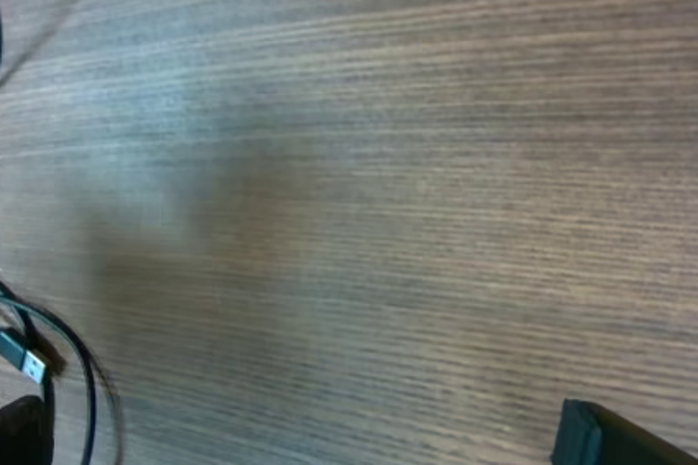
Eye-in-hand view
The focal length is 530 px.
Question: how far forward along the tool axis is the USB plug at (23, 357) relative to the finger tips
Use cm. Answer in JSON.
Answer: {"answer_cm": 12.7}

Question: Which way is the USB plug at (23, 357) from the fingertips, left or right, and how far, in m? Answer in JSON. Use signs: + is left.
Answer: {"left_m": 0.135}

